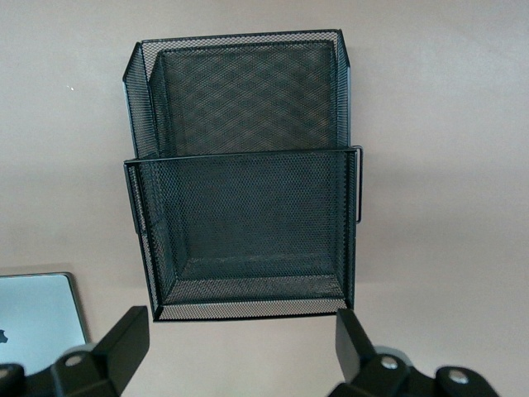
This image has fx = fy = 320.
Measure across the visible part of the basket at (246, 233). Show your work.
Real size ≈ 25.3 cm
Opposite edges: (140, 240), (355, 230)
Size in pixels = √((355 − 140)² + (240 − 230)²) = 215 px
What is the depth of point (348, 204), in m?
0.367
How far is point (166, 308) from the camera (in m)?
0.407
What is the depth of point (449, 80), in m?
0.453
